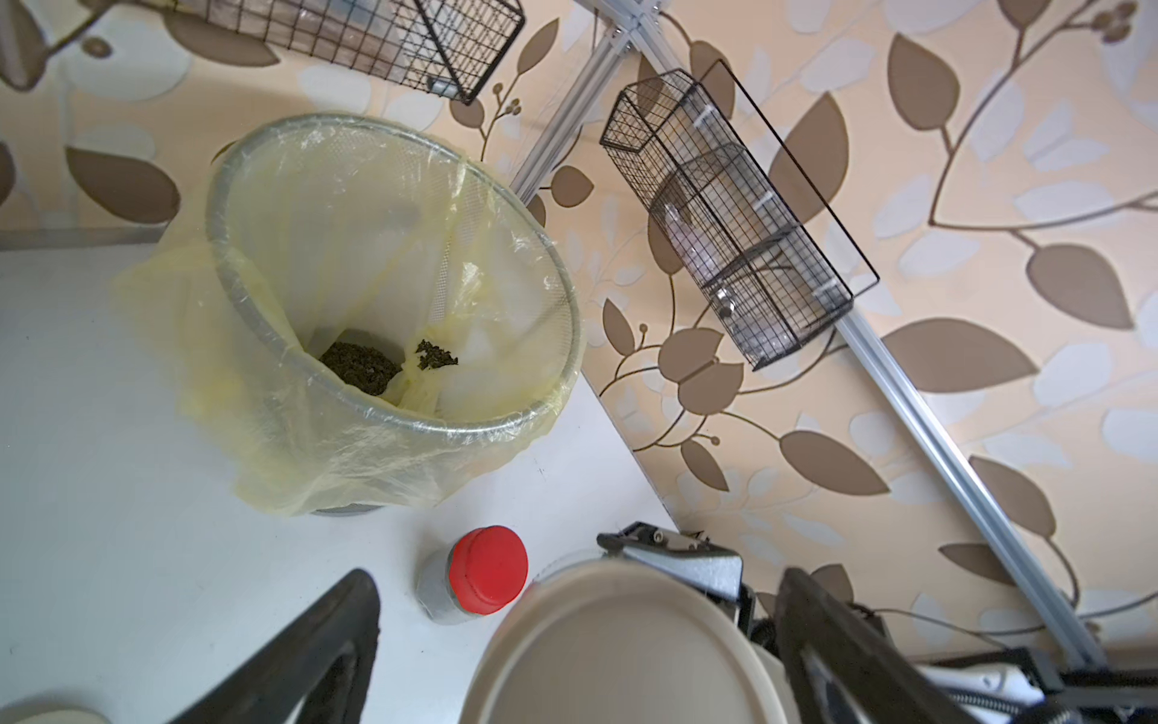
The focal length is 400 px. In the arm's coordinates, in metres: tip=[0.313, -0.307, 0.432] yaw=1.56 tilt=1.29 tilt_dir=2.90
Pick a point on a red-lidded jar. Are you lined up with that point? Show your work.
Red-lidded jar: pixel (472, 579)
Going straight down, the gripper lands at: (274, 711)
Offset right in the image ≈ 0.097 m
Offset up in the image ≈ 0.082 m
Image right, in the arm's axes = (cos(yaw), sin(yaw)) = (cos(1.56), sin(1.56)) = (0.011, 1.000)
Image up, in the arm's axes = (-sin(yaw), cos(yaw)) = (-1.000, 0.011)
Move = offset right × image right + offset up × image up = 0.097 × (0.011, 1.000) + 0.082 × (-1.000, 0.011) = (-0.081, 0.098) m
Target = tip + move = (0.313, -0.307) + (-0.081, 0.098) = (0.232, -0.209) m
Length of the move = √((-0.081)² + 0.098²) = 0.127 m
Lined up (within 0.02 m)? 0.127 ≥ 0.02, so no
